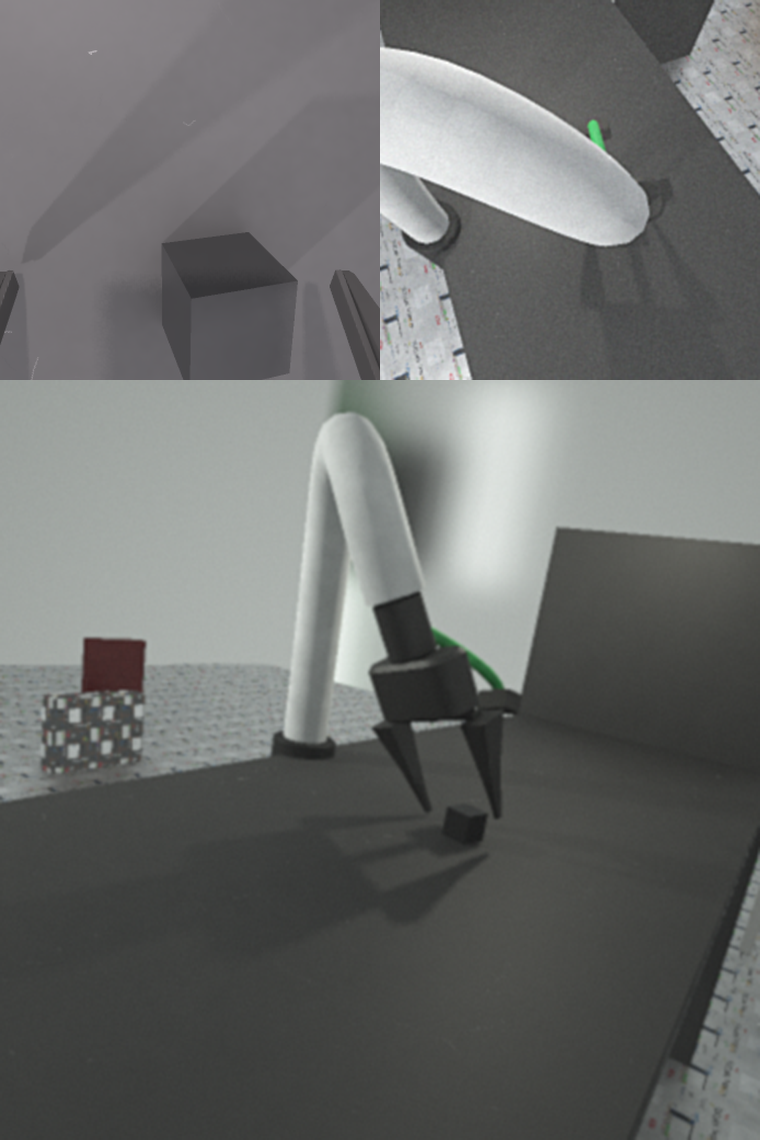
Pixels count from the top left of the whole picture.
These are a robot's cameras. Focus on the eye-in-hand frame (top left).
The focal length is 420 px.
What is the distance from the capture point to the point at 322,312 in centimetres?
17.3

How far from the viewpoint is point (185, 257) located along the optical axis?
0.431 ft

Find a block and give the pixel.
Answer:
(227,311)

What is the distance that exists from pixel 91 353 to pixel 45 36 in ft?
0.337

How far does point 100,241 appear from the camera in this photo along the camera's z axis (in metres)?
0.133

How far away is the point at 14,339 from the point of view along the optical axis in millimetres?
135

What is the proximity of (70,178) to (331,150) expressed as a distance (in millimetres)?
89

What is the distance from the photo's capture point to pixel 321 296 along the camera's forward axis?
169 mm

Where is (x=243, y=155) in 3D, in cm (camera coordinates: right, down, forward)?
(1.7, -1.1, 13.8)

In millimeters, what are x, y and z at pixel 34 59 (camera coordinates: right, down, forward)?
(-42, -35, 108)

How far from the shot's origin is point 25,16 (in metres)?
0.104

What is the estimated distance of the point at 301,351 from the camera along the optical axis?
0.176 meters

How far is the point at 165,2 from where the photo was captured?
0.114m
